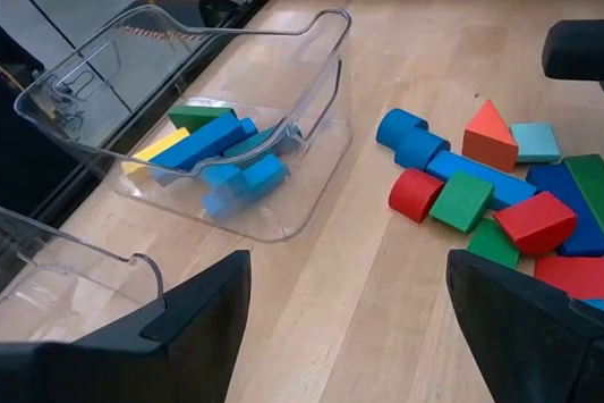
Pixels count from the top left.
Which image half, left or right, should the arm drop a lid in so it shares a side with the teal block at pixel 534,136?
right
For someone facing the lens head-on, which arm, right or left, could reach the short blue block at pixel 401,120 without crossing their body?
left
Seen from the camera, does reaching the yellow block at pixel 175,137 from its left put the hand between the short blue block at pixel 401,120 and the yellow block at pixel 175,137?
no
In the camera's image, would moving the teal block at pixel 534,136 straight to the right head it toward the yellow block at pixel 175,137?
no
